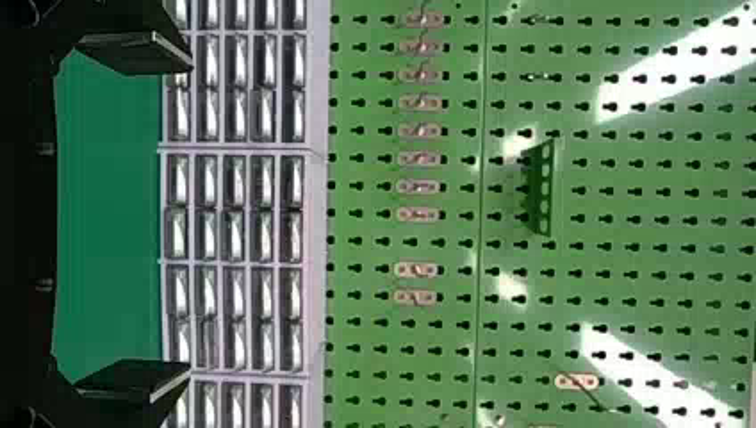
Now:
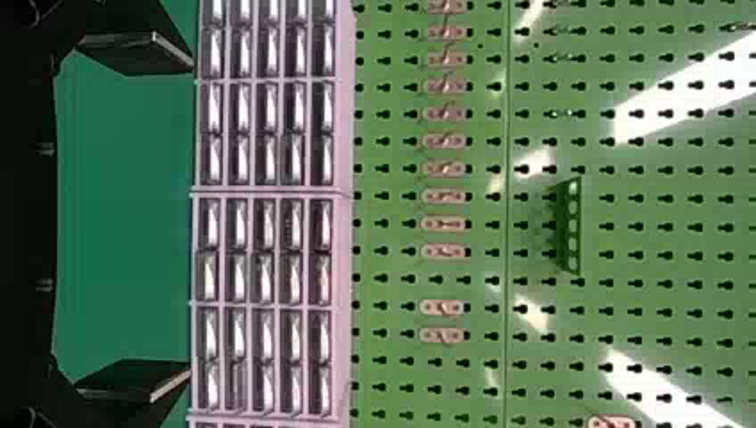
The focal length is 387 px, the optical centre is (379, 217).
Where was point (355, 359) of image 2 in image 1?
[330, 321]
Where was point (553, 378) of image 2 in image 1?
[522, 339]
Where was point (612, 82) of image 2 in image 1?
[589, 47]
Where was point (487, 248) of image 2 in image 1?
[461, 211]
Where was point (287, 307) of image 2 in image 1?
[258, 265]
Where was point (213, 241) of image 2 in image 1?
[181, 198]
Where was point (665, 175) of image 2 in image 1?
[637, 140]
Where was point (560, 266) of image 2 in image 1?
[533, 230]
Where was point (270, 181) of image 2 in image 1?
[240, 137]
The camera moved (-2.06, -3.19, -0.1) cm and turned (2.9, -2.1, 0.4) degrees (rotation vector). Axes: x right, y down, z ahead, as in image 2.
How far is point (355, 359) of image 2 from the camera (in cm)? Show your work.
Same point in image 1: (330, 321)
Lens distortion: small
With the camera's turn undone = (330, 321) rotated by (-2.9, 2.1, -0.4) degrees = (345, 342)
Parallax in y = 342 - 359 = -17 px
Pixels from centre = 342 - 217 = 125 px
Depth = (focal length · move down - pixels from centre · move ahead) / parallax = (387 · (-3.19) - 125 · (-0.1)) / (-17) = (-1234.53 - (-12.5)) / (-17) = -1222.03 / (-17) = 71.9 cm
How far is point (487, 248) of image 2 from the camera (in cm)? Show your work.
Same point in image 1: (461, 211)
Lens distortion: small
With the camera's turn undone = (461, 211) rotated by (-2.9, 2.1, -0.4) degrees = (476, 230)
Parallax in y = 230 - 248 = -18 px
Pixels from centre = 230 - 217 = 13 px
Depth = (focal length · move down - pixels from centre · move ahead) / parallax = (387 · (-3.19) - 13 · (-0.1)) / (-18) = (-1234.53 - (-1.3)) / (-18) = -1233.23 / (-18) = 68.5 cm
